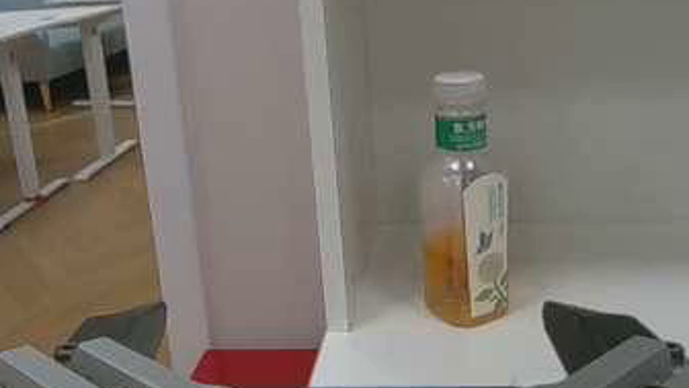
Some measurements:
Longest side of the small juice bottle — how long in cm?
19.9 cm
Could a parallel gripper set to 4.5 cm close around the small juice bottle? Answer yes or no.
No
